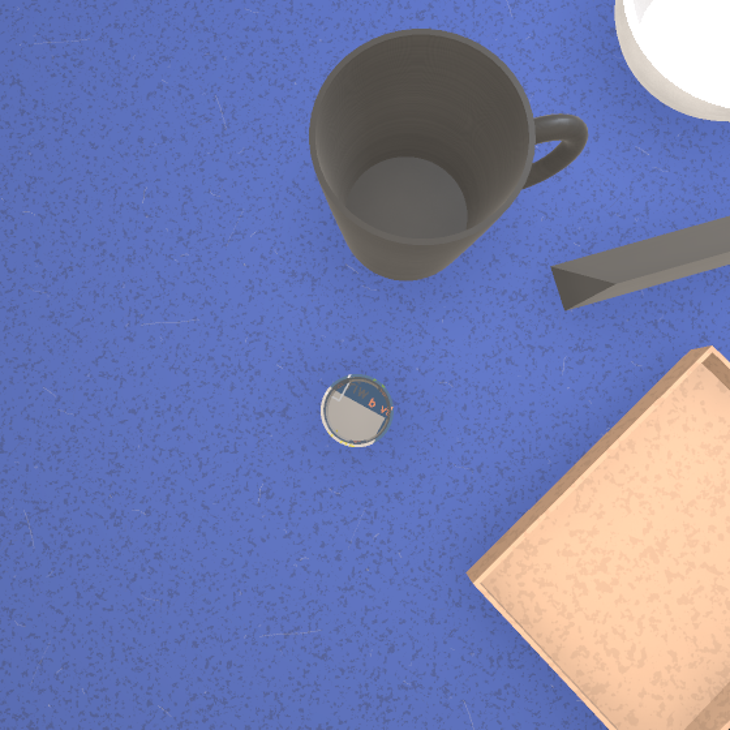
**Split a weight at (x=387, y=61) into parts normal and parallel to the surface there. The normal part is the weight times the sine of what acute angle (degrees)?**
5

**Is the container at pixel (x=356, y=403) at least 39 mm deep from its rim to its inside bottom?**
no

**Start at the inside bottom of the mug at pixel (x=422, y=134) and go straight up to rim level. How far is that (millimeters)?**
82

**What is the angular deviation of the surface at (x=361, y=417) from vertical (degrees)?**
90

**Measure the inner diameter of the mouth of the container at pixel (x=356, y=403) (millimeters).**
31

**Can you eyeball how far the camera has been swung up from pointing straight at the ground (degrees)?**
5

